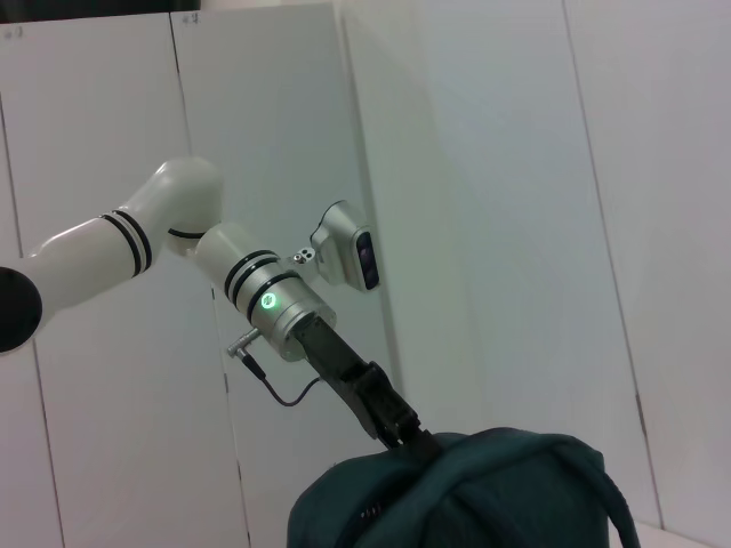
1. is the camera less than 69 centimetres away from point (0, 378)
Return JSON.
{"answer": false}
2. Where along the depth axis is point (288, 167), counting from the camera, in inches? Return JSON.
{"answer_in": 60.8}
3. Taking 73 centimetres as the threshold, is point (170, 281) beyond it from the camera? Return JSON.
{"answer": true}
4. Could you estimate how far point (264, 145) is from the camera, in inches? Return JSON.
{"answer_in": 60.6}
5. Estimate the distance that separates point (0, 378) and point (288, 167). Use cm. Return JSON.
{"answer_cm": 74.5}
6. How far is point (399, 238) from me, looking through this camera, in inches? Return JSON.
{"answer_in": 54.4}
